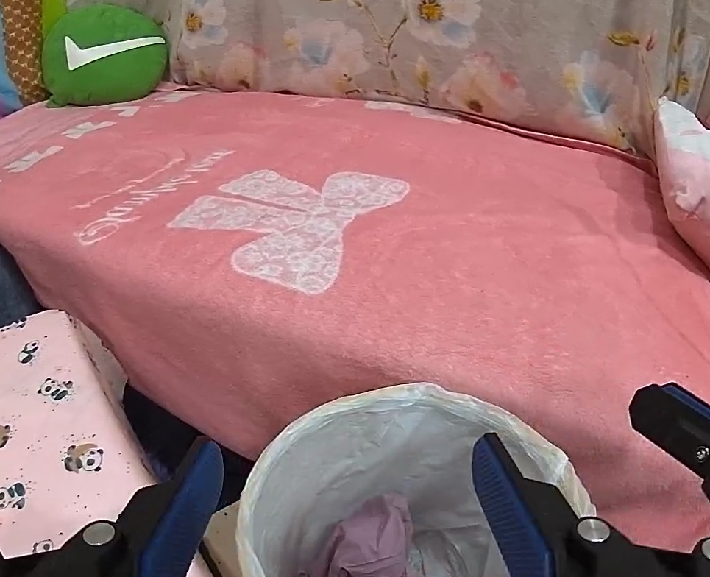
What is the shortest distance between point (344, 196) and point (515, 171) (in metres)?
0.29

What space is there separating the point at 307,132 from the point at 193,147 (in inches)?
7.60

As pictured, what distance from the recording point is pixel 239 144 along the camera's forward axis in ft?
2.26

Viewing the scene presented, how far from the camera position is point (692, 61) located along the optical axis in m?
0.58

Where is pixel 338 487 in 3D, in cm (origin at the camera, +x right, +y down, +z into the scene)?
(-1.4, 18.0, 38.3)

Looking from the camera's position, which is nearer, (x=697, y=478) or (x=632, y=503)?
(x=697, y=478)

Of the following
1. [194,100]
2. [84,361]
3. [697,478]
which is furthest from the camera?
[194,100]

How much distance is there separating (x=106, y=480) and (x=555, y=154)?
0.82m

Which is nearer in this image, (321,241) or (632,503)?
(632,503)

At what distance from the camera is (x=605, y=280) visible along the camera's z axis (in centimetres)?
45.3

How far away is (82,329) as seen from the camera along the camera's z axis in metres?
0.49

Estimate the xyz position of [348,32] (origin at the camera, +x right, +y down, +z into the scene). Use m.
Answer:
(-0.012, -0.538, 0.842)

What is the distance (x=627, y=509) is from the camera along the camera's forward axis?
1.026 feet

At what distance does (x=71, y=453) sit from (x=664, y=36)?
101.7 centimetres

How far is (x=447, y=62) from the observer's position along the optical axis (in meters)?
0.81

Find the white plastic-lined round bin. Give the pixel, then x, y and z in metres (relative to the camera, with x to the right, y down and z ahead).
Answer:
(405, 549), at (0.047, 0.236, 0.362)

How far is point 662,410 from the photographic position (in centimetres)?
12.7

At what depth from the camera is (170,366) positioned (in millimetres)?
476
